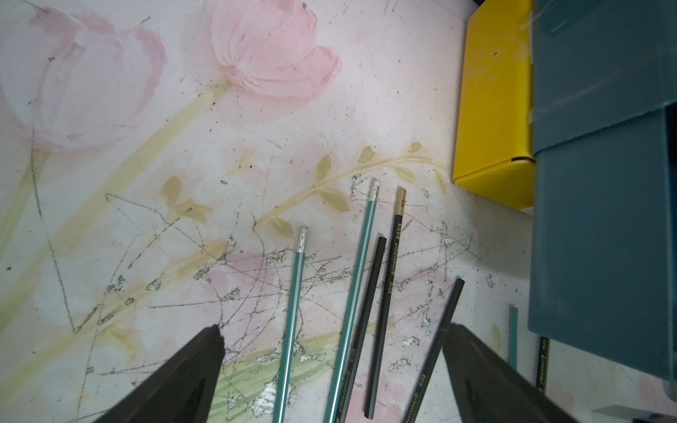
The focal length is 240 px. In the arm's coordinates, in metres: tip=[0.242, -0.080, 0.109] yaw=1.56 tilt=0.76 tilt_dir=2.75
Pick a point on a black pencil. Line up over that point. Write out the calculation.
Black pencil: at (428, 366)
Spot straight below the gripper: (294, 305)
Offset right in the image ≈ 0.121 m
Offset up in the image ≈ -0.054 m
Image right, in the arm's axes = (cos(yaw), sin(yaw)) = (cos(1.56), sin(1.56)) = (0.011, 1.000)
Image up, in the arm's axes = (-sin(yaw), cos(yaw)) = (-1.000, 0.011)
Move = offset right * image right + offset up * image up = 0.121 * (0.011, 1.000) + (-0.054) * (-1.000, 0.011) = (0.055, 0.120) m
Target = tip + move = (0.242, -0.080) + (0.055, 0.120) = (0.297, 0.040) m
Length of the move = sqrt(0.055^2 + 0.120^2) = 0.132 m
Lined up to begin with (within 0.02 m)? 0.132 >= 0.02, so no
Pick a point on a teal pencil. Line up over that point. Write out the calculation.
Teal pencil: at (294, 293)
Spot straight below the gripper: (294, 305)
Offset right in the image ≈ 0.001 m
Offset up in the image ≈ 0.008 m
Image right, in the arm's axes = (cos(yaw), sin(yaw)) = (cos(1.56), sin(1.56)) = (0.011, 1.000)
Image up, in the arm's axes = (-sin(yaw), cos(yaw)) = (-1.000, 0.011)
Move = offset right * image right + offset up * image up = 0.001 * (0.011, 1.000) + 0.008 * (-1.000, 0.011) = (-0.008, 0.001) m
Target = tip + move = (0.242, -0.080) + (-0.008, 0.001) = (0.234, -0.079) m
Length of the move = sqrt((-0.008)^2 + 0.001^2) = 0.008 m
Lined up to begin with (within 0.02 m)? 0.008 < 0.02, so yes
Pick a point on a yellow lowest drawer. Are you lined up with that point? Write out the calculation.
Yellow lowest drawer: at (494, 163)
Spot straight below the gripper: (294, 305)
Offset right in the image ≈ 0.159 m
Offset up in the image ≈ 0.105 m
Image right, in the arm's axes = (cos(yaw), sin(yaw)) = (cos(1.56), sin(1.56)) = (0.011, 1.000)
Image up, in the arm's axes = (-sin(yaw), cos(yaw)) = (-1.000, 0.011)
Move = offset right * image right + offset up * image up = 0.159 * (0.011, 1.000) + 0.105 * (-1.000, 0.011) = (-0.103, 0.160) m
Target = tip + move = (0.242, -0.080) + (-0.103, 0.160) = (0.139, 0.080) m
Length of the move = sqrt((-0.103)^2 + 0.160^2) = 0.190 m
Lined up (within 0.02 m)? 0.190 >= 0.02, so no
